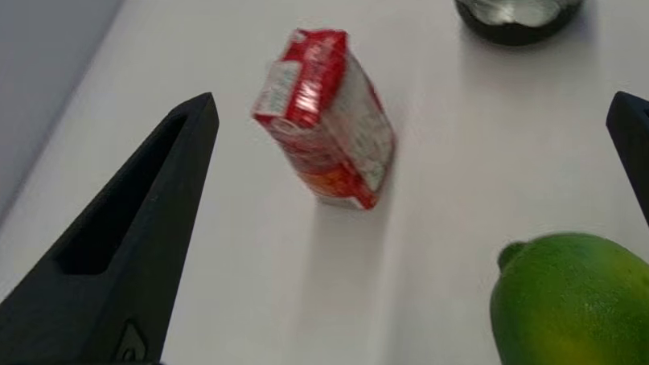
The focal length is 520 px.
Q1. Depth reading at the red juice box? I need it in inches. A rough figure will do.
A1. 8

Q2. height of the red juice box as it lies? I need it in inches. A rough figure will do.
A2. 4

